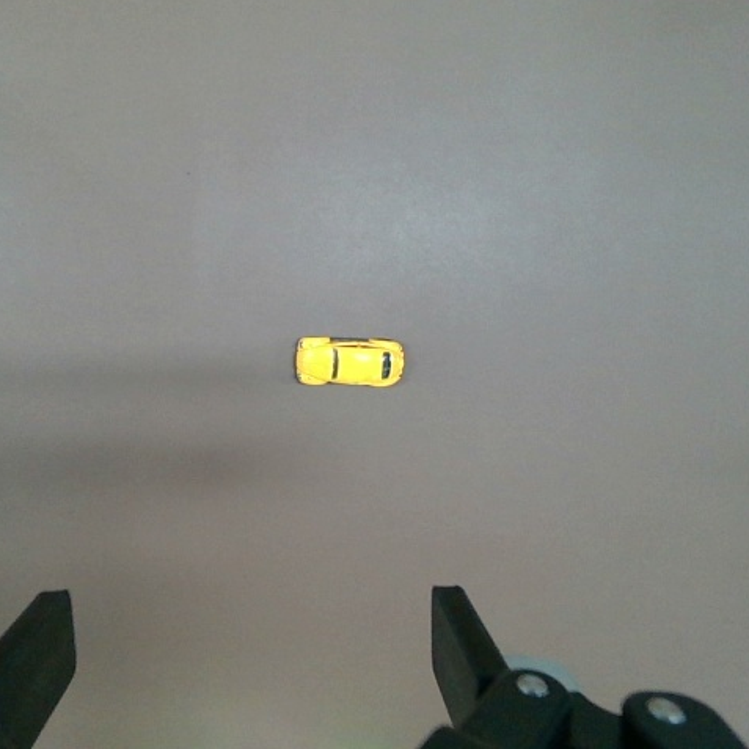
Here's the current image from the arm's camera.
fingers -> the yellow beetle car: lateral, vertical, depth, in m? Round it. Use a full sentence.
For the tool tip to get to the yellow beetle car, move it 0.04 meters right, 0.02 meters up and 0.44 meters forward.
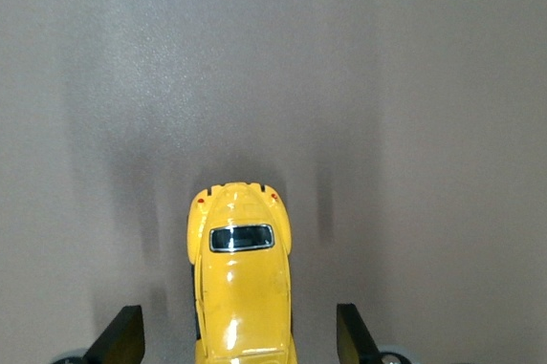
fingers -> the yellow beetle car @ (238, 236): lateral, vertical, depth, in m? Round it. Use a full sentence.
For the tool tip to get to the yellow beetle car, move it 0.00 meters left, 0.03 meters up and 0.00 meters forward.
